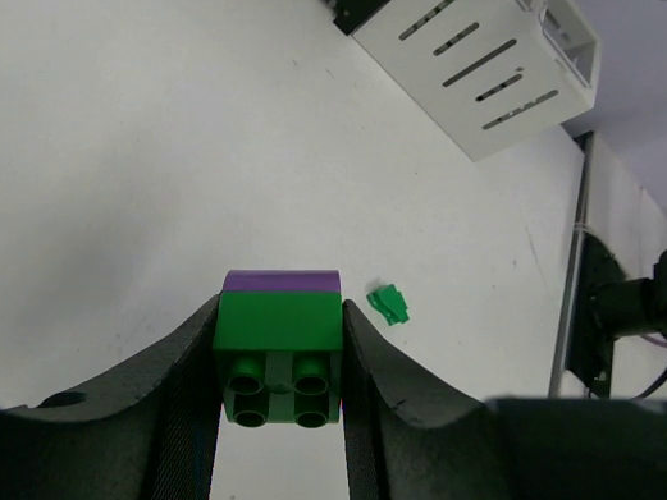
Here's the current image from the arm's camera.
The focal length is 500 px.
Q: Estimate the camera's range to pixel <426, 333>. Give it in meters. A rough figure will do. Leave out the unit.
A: 0.44
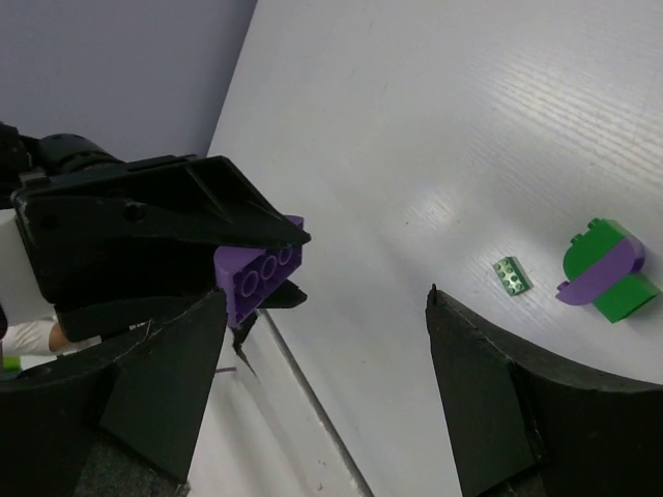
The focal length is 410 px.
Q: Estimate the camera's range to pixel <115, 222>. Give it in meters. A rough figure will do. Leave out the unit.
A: 0.18
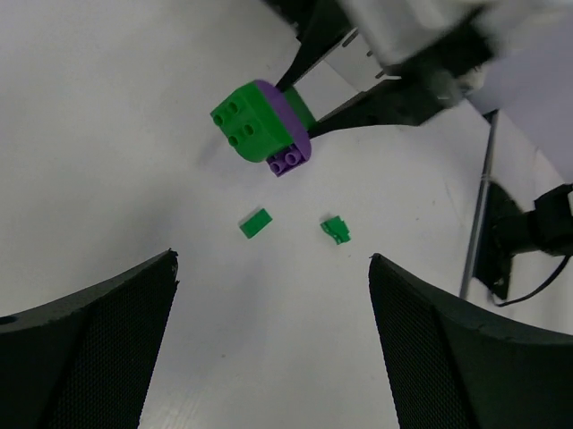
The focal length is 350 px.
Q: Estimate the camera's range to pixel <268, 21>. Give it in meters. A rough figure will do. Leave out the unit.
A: 0.45
